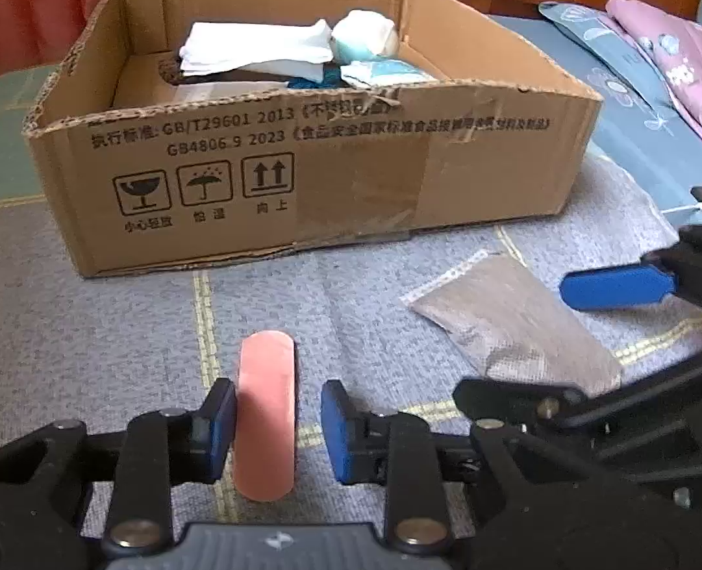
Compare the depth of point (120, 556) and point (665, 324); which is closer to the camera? point (120, 556)
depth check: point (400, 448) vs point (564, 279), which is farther point (564, 279)
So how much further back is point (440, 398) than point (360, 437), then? 6.9 cm
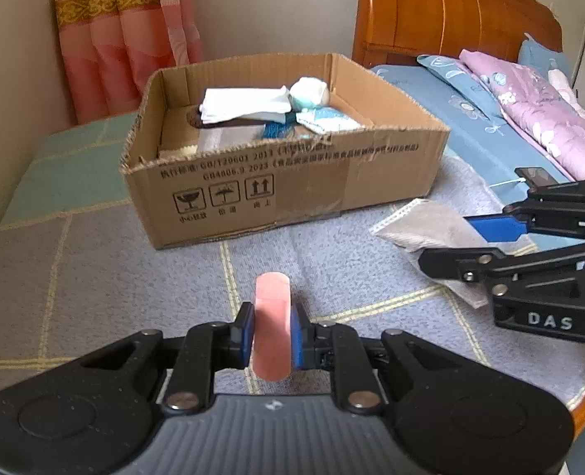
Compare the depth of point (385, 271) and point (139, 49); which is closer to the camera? point (385, 271)
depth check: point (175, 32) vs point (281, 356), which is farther point (175, 32)
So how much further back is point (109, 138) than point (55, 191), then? 7.0 cm
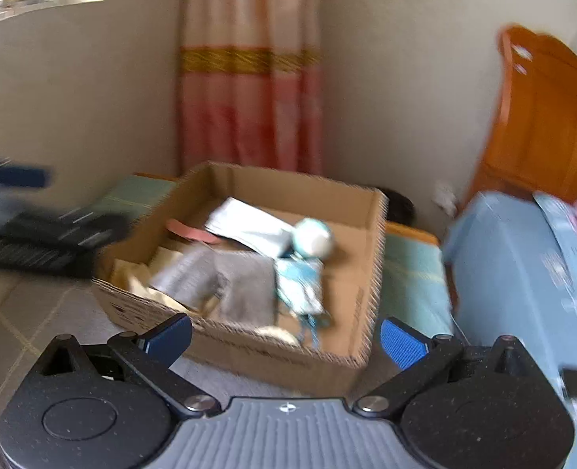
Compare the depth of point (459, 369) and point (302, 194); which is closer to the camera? point (459, 369)
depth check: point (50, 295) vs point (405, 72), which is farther point (405, 72)
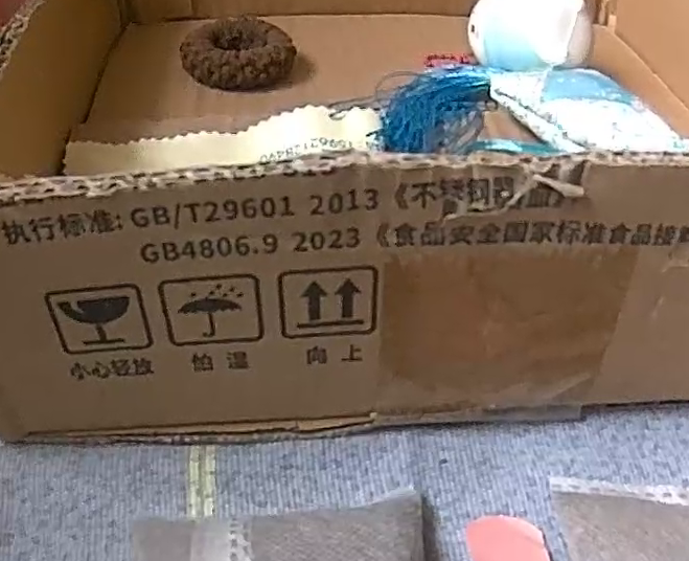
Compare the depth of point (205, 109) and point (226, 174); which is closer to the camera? point (226, 174)
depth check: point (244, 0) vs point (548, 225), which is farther point (244, 0)
